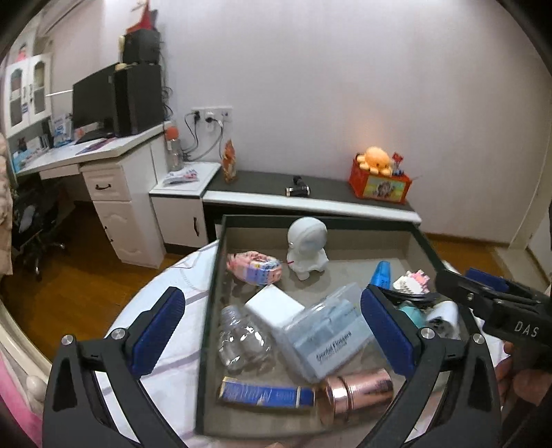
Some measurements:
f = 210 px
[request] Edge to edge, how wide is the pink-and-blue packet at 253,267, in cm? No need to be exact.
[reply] ~4 centimetres
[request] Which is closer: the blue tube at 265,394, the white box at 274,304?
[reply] The blue tube
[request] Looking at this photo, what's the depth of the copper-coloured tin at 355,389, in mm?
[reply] ~112 millimetres
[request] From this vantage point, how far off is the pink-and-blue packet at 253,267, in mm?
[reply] ~220 millimetres
